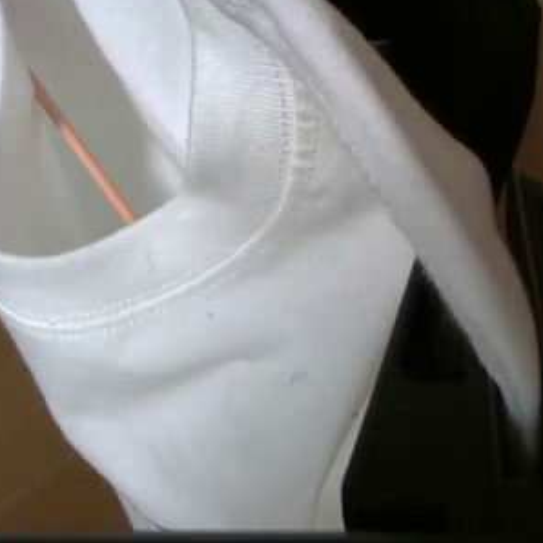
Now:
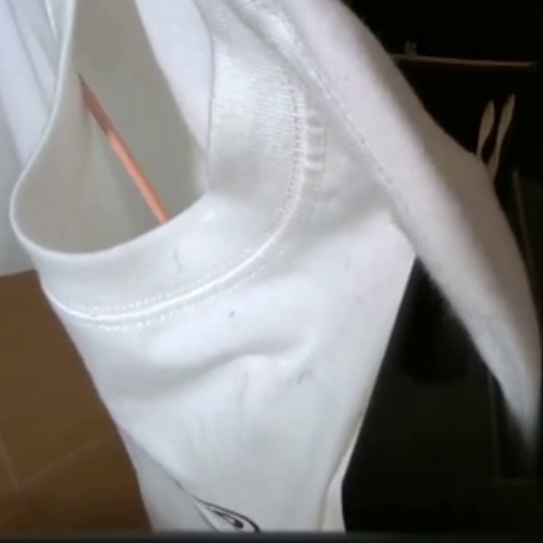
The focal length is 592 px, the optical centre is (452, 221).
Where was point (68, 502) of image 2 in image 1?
out of view
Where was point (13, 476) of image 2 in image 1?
out of view
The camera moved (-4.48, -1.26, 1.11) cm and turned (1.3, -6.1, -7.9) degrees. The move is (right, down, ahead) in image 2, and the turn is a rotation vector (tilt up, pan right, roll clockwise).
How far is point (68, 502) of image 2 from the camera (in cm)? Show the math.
Same point in image 1: out of view, so can't triangulate
Depth by eye ≈ 106.6 cm
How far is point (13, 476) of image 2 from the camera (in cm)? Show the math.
Same point in image 1: out of view, so can't triangulate
Depth by eye ≈ 107.2 cm
